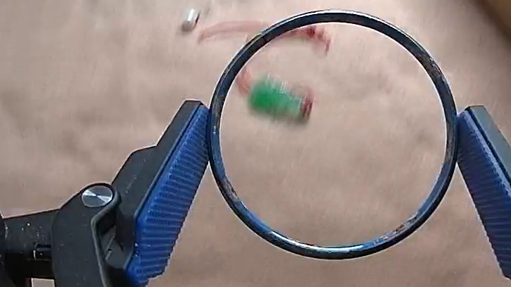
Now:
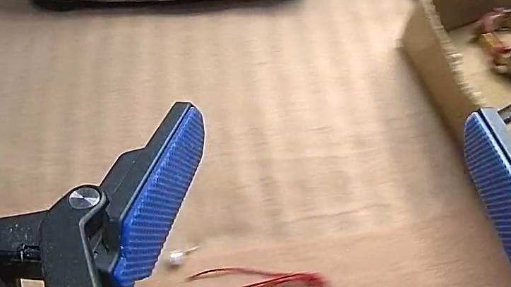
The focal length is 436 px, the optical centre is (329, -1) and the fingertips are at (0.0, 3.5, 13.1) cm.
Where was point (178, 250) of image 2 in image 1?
[192, 13]
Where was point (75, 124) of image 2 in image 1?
out of view
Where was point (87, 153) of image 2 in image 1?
out of view
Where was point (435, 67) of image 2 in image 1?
out of view
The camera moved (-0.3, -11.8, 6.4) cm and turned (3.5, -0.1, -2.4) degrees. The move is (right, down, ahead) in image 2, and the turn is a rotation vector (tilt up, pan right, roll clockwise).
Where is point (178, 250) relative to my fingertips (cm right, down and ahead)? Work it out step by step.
Same point in image 1: (192, 13)
Lens distortion: too large to triangulate
Depth by eye ≈ 20.4 cm
Right of the camera ≈ -8.4 cm
Down from the camera ≈ 14.1 cm
Offset = (right, down, depth) - fingertips = (-8.4, 14.1, 20.4) - (0.0, 3.5, 13.1) = (-8.4, 10.6, 7.3) cm
Is that point where the fingertips would close? no
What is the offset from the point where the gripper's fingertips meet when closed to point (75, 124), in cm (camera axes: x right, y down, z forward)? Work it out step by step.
Same point in image 1: out of view, so can't triangulate
Depth by eye ≈ 24.3 cm
Right of the camera ≈ -16.7 cm
Down from the camera ≈ 8.3 cm
Offset = (right, down, depth) - fingertips = (-16.7, 8.3, 24.3) - (0.0, 3.5, 13.1) = (-16.7, 4.8, 11.2) cm
Is that point where the fingertips would close? no
